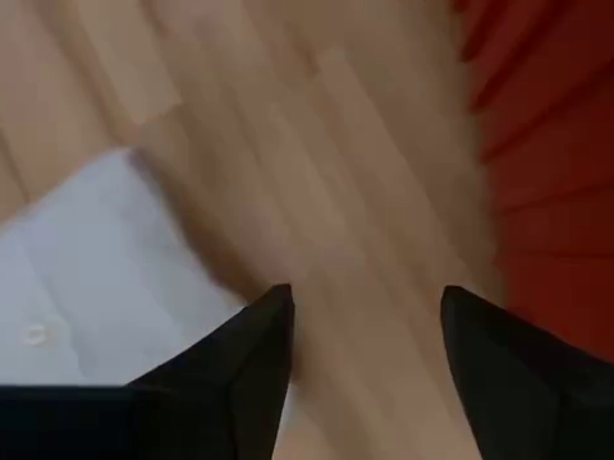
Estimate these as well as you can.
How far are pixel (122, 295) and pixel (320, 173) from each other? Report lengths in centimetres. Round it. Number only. 15
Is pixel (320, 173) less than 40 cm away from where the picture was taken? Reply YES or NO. YES.
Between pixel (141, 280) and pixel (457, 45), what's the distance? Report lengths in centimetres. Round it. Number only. 26
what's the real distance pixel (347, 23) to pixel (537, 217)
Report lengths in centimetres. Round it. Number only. 19
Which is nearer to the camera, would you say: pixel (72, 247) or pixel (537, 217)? pixel (537, 217)
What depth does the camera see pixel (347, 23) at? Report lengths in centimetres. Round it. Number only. 30
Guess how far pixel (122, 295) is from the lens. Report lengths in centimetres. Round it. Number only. 25
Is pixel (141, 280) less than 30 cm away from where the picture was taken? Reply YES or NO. YES.
